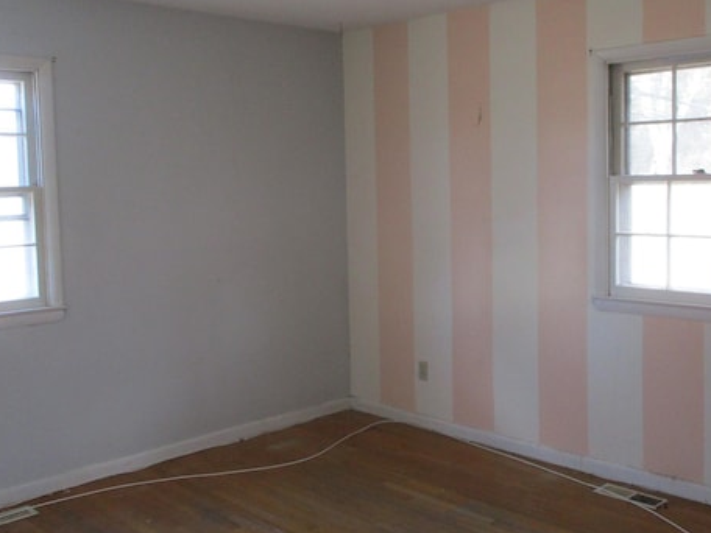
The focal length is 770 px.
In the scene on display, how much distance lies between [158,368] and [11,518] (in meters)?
1.02

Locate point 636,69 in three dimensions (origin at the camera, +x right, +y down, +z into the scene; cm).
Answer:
(141, -99, 373)

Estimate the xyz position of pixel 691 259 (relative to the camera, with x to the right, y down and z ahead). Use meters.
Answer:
(1.62, -0.03, 3.61)

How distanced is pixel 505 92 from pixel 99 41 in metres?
2.18

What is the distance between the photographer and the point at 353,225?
520 cm

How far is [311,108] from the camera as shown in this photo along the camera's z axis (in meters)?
4.96

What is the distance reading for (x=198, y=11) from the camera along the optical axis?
436 cm

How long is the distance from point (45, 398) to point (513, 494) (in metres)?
2.38

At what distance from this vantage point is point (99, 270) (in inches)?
162

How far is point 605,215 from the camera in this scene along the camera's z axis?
3.85 meters

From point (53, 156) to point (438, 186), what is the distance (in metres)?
2.13

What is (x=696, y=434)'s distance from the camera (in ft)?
11.8

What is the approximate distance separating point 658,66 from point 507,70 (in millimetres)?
842

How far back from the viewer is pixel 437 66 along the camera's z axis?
4528 mm

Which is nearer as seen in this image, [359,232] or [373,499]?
[373,499]

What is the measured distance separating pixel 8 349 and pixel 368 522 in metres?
1.92

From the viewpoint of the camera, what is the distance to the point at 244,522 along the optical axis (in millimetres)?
3596

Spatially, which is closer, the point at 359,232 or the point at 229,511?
the point at 229,511

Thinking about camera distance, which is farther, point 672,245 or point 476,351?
point 476,351

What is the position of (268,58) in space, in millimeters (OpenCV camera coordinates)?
(-527, -1275, 4700)

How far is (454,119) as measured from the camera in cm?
448
